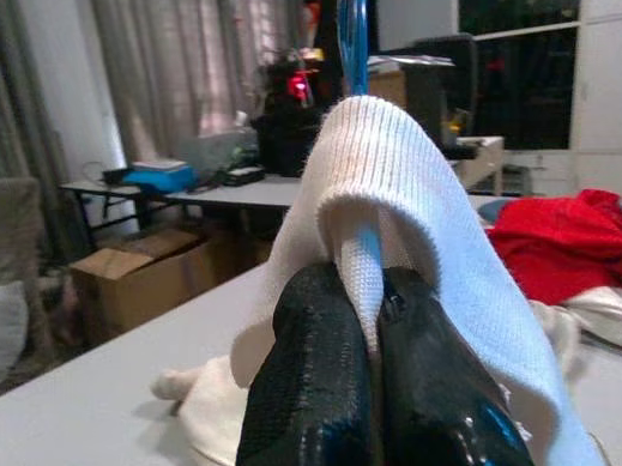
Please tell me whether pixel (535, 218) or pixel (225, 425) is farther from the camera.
Between pixel (535, 218) and pixel (225, 425), the one lying at greater depth is pixel (535, 218).

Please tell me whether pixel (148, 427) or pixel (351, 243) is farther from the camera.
Between pixel (148, 427) and pixel (351, 243), the one lying at greater depth is pixel (148, 427).

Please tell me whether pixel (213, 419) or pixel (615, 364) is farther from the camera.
Between pixel (213, 419) and pixel (615, 364), the one lying at greater depth is pixel (615, 364).

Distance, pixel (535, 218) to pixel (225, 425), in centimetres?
The distance from pixel (535, 218) to pixel (225, 425) is 50.9 cm.

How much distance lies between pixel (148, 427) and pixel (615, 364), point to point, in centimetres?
The vector from pixel (148, 427) to pixel (615, 364) has a length of 52.3 cm.

